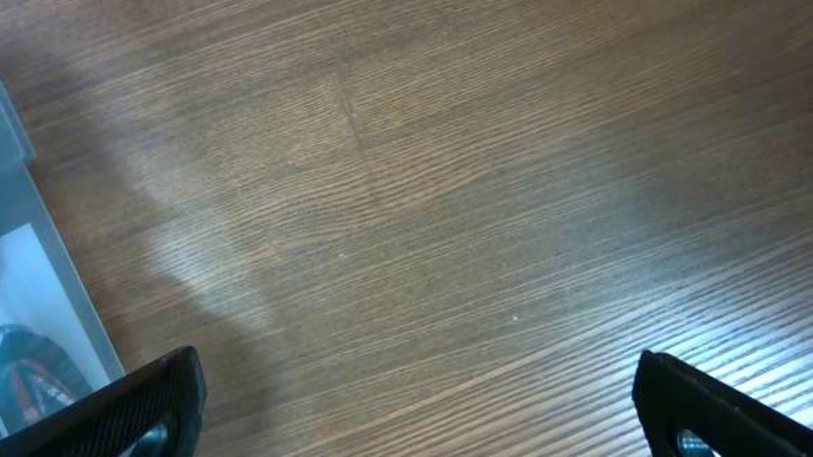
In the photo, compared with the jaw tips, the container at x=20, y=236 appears higher.
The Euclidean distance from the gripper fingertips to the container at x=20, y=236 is 32.2 cm.
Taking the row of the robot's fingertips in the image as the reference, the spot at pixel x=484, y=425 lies below it.
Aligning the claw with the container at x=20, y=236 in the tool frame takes 26.2 cm to the left and 6.4 cm down.
